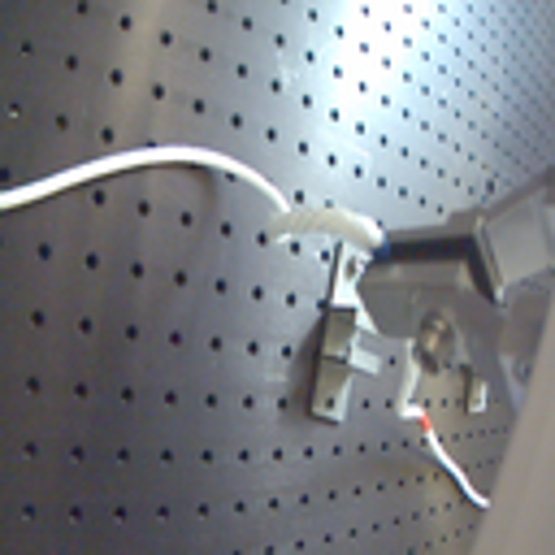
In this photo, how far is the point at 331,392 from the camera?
298 mm

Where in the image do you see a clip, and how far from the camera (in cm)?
(344, 357), 27.7 cm

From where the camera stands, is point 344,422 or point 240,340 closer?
point 240,340

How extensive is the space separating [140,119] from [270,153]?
82 mm

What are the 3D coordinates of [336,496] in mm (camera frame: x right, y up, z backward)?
(38, -114, -306)

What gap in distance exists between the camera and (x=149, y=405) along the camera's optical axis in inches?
9.09

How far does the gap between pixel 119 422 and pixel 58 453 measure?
3.4 cm

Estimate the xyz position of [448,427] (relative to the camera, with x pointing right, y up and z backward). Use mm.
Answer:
(148, -98, -380)

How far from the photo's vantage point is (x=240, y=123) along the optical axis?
0.27m

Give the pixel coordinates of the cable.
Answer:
[127, 162]

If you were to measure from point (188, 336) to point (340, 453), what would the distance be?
0.426 ft

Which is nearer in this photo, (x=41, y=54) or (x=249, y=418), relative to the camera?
(x=41, y=54)

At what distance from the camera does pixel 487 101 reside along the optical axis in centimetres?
42.3

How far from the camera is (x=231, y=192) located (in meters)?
0.26

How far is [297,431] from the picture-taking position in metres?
0.28

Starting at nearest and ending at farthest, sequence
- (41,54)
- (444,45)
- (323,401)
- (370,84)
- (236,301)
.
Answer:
(41,54)
(236,301)
(323,401)
(370,84)
(444,45)

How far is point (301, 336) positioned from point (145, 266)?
0.11 m

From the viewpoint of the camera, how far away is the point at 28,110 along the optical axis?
0.635 ft

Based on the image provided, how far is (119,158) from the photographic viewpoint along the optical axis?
0.22m
